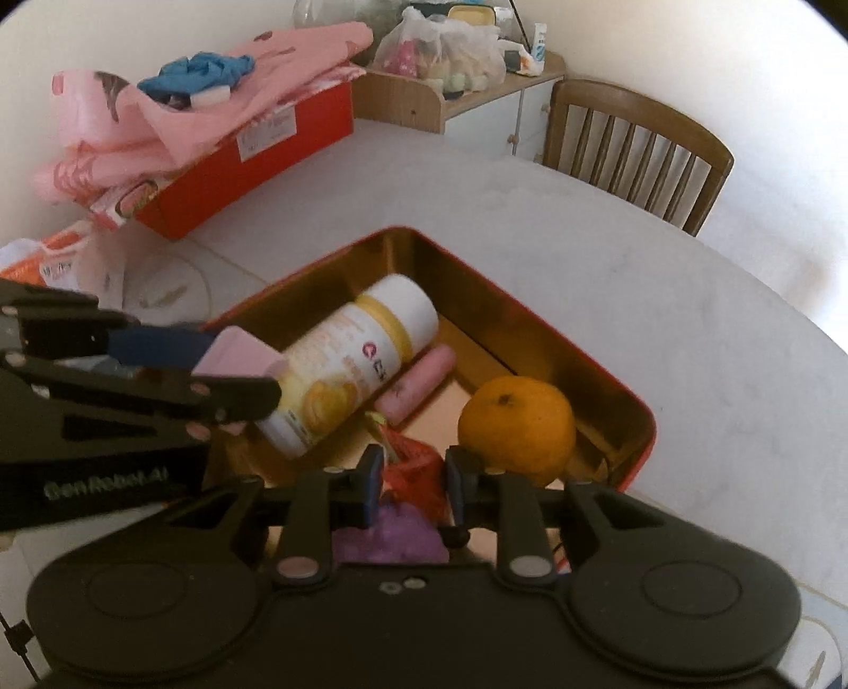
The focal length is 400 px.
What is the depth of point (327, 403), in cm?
17.4
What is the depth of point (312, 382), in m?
0.17
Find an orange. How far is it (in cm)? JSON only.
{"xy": [517, 422], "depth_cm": 15.2}
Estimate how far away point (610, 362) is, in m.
0.24
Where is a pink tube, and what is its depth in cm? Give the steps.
Position in the image: (422, 379)
Endpoints: (383, 416), (453, 350)
Size in the image = √((453 - 383)² + (416 - 350)²) = 96 px
True size ≈ 5.2 cm
Distance = focal length · true size / size in the image = 400 · 5.2 / 96 = 21.7 cm
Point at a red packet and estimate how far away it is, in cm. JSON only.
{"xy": [413, 479], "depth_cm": 13.5}
